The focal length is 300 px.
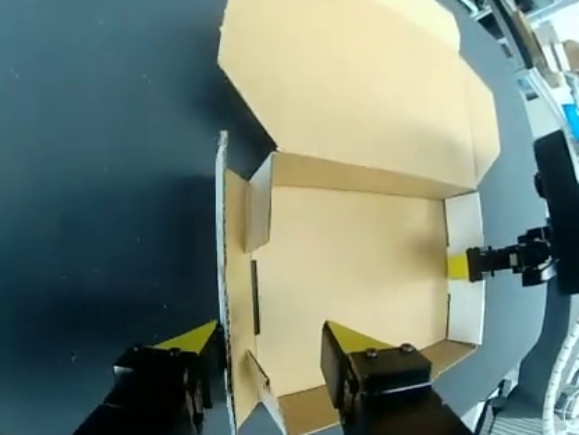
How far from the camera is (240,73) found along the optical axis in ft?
0.413

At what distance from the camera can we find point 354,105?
0.157 meters

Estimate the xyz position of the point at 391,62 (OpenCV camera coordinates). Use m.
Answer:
(0.070, -0.105, 0.169)

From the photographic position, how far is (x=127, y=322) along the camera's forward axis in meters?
0.135

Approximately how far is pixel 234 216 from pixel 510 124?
0.515m

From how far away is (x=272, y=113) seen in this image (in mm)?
135

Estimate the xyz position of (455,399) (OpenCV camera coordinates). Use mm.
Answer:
(198, 210, 252)

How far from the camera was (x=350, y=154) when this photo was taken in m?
0.158

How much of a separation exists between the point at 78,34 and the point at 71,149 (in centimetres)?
9.1

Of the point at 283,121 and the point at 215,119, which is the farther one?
the point at 215,119

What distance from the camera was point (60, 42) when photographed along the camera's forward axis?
126 mm

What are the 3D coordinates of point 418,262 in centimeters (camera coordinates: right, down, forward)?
(10.9, 3.8, 22.8)

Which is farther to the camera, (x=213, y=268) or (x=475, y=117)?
(x=475, y=117)

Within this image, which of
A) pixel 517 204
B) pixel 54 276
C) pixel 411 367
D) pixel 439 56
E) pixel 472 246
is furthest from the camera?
pixel 517 204

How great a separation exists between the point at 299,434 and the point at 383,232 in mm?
151

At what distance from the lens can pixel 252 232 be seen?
0.509 ft

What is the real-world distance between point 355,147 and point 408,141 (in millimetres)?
46

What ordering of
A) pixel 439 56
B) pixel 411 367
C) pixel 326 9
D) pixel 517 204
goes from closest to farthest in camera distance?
pixel 411 367 < pixel 326 9 < pixel 439 56 < pixel 517 204

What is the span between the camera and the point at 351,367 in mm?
79

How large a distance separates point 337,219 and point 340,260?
0.027 metres

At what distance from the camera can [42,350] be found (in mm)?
108

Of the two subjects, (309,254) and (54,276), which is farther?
(309,254)

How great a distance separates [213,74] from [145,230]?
0.358 feet
